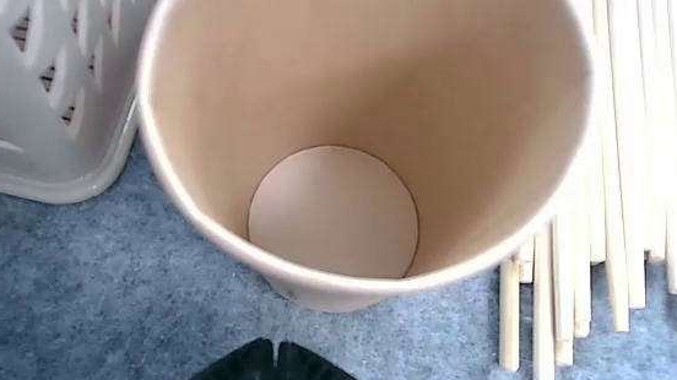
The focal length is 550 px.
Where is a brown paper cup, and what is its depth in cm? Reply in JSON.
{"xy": [364, 125], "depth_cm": 16.5}
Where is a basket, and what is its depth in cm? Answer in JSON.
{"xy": [57, 60], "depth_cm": 13.3}
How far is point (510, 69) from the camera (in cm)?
11.0
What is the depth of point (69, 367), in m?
0.157
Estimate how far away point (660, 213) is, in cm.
18.1
